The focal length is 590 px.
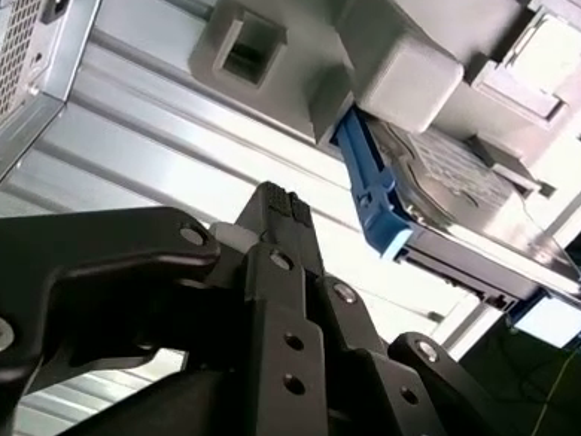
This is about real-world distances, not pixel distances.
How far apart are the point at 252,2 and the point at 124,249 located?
261 mm

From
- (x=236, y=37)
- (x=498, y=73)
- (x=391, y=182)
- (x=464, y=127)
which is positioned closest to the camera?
(x=391, y=182)

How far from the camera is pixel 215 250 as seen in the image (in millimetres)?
115

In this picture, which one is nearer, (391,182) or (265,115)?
(391,182)

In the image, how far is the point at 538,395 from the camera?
5.336 ft

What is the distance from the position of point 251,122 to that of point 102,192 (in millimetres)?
110

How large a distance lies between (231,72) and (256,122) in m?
0.063

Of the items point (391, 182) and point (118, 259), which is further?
point (391, 182)

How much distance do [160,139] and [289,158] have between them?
3.26 inches

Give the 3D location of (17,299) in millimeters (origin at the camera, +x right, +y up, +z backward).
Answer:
(-36, -11, -75)

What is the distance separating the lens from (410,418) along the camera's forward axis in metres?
0.088

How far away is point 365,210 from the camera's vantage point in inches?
9.57

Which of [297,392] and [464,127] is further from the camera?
[464,127]

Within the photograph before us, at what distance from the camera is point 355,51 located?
27.1cm

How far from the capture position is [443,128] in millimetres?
365

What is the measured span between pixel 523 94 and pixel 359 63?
5.76 inches

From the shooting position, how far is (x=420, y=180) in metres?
0.254

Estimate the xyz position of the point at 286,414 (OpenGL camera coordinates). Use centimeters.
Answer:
(0.0, -2.6, -7.6)

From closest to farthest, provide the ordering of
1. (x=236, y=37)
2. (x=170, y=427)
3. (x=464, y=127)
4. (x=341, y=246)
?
(x=170, y=427), (x=236, y=37), (x=464, y=127), (x=341, y=246)

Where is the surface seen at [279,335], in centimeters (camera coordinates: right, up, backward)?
(-0.2, -1.9, -9.4)

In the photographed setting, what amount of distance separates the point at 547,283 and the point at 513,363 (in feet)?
4.816

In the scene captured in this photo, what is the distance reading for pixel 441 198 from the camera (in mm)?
249

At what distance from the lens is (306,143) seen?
0.377 m
